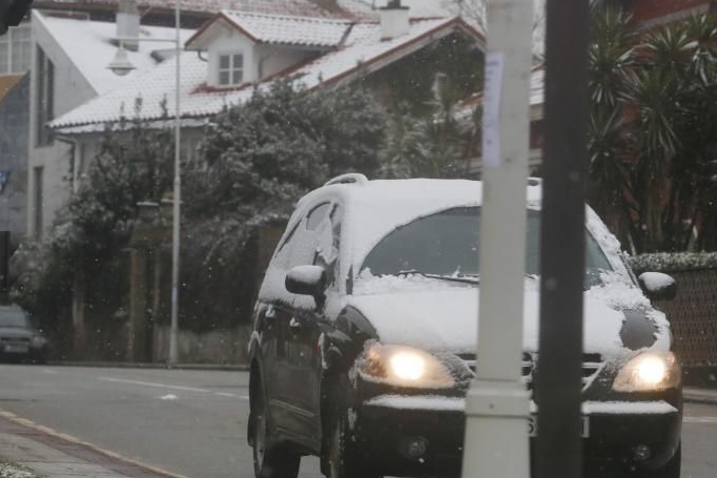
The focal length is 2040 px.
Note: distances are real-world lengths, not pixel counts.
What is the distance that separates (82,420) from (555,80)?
585 inches

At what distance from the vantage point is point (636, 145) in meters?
36.1

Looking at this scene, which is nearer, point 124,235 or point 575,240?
point 575,240

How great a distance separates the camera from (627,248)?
37.0 meters

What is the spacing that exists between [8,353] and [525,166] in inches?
1715

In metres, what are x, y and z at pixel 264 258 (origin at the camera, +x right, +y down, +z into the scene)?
(-2.21, 0.47, 47.99)

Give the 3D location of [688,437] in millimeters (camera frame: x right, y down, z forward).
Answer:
(2903, 1750, 17963)

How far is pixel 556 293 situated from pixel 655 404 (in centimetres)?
607

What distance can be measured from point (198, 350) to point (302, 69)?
12.6 metres

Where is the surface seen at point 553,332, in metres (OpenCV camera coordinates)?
(0.49, 0.23, 5.09)

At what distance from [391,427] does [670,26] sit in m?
26.9

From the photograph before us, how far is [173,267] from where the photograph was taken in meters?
50.5

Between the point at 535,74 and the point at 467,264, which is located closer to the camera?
the point at 467,264

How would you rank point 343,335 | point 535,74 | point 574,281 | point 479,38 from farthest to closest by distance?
point 479,38 → point 535,74 → point 343,335 → point 574,281

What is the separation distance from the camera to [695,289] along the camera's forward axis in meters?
30.3

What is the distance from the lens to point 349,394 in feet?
36.0

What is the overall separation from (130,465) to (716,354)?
55.7 feet

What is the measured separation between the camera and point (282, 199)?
48766mm

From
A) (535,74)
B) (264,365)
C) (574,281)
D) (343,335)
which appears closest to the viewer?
(574,281)

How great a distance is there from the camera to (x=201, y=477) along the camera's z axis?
13581 mm

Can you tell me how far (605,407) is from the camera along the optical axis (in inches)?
427

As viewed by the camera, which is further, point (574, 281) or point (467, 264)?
point (467, 264)

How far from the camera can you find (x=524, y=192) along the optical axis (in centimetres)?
655
